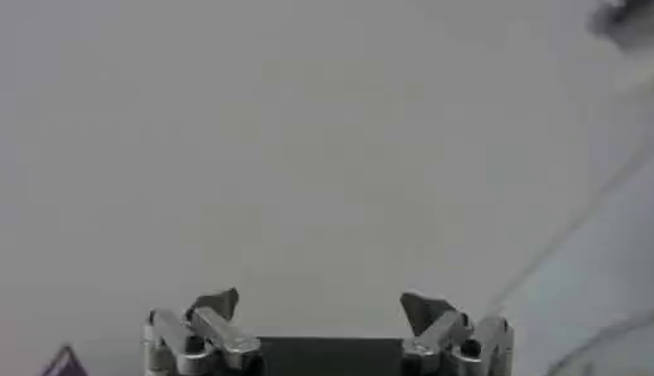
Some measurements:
How far does the surface at [174, 251] lie from the point of view of this shot? (Unit: meters)
About 0.699 metres.
So how far away from us is the surface at [68, 261] in this picture? (Unit: meters)
About 0.725 metres.
How far from the camera would you say the surface at [219, 264] is? (Unit: meters)
About 0.693 metres.
Of the surface at [29, 278] and the surface at [546, 32], which sits deeper in the scene?
The surface at [29, 278].
what depth is the surface at [146, 35] at
(Unit: meters)
About 0.656 metres.
Range to the surface at [368, 49]? (Unit: meters)
About 0.628 metres.
